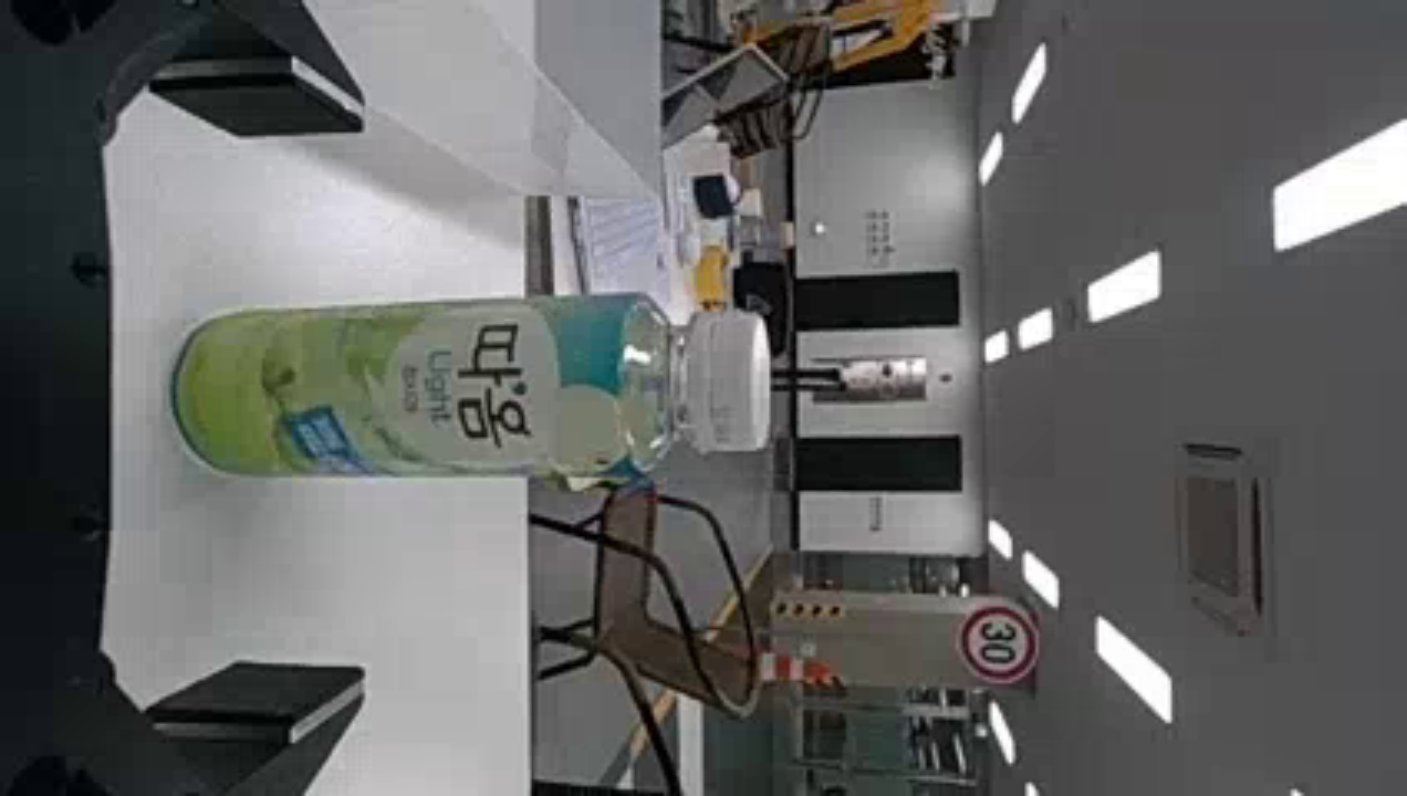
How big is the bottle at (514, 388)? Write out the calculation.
Real size ≈ 18.0 cm
Opposite edges: (174, 388), (768, 388)
Apparent size = 768 - 174 = 594 px
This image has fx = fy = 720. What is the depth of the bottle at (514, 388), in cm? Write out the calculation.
Depth = focal length * real size / apparent size = 720 * 18.0 / 594 = 21.8 cm
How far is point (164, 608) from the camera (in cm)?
21.6
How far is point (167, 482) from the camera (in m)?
0.218
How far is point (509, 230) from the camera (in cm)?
44.7
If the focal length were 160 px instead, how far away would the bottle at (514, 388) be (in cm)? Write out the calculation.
Depth = focal length * real size / apparent size = 160 * 18.0 / 594 = 4.8 cm
